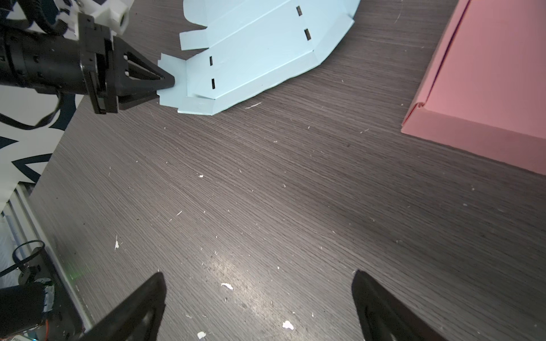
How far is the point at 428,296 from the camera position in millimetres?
157

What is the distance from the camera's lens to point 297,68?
0.24 metres

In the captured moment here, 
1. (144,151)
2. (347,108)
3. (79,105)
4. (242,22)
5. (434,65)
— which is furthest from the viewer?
(79,105)

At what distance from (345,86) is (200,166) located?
213 mm

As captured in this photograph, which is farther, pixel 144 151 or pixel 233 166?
pixel 144 151

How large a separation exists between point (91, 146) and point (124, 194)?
0.542 feet

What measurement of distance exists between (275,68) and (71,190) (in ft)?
1.52

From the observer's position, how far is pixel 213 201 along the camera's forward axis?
0.26 metres

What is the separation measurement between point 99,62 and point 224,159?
17.2cm

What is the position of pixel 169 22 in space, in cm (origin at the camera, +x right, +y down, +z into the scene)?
(-18.9, -28.4, 38.8)

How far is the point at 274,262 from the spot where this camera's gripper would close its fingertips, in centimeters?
12.3

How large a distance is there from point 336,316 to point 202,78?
331 mm

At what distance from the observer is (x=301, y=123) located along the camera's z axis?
0.23 meters

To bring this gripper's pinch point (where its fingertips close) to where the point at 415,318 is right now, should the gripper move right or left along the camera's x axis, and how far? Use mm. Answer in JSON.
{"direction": "right", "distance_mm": 52}

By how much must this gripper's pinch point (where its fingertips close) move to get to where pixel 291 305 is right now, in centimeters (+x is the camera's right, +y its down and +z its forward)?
(2.8, 7.6, 10.0)

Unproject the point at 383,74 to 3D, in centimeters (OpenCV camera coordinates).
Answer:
(13.2, -10.0, 20.9)

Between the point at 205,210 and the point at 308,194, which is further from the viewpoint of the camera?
the point at 205,210

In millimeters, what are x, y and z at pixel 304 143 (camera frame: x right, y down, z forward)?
(49, -32, 226)

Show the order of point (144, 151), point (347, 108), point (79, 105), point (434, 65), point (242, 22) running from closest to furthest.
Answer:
point (434, 65)
point (347, 108)
point (242, 22)
point (144, 151)
point (79, 105)

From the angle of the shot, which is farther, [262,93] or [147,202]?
[147,202]

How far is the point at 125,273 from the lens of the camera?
11.43 inches

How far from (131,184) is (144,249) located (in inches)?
4.30

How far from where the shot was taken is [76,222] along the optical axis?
1.198ft

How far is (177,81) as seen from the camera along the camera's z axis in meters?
0.29

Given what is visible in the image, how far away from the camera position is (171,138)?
0.32 meters

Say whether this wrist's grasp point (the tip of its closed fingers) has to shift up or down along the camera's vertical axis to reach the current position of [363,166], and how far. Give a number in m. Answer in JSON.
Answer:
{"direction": "up", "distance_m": 0.056}

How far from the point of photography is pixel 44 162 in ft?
1.59
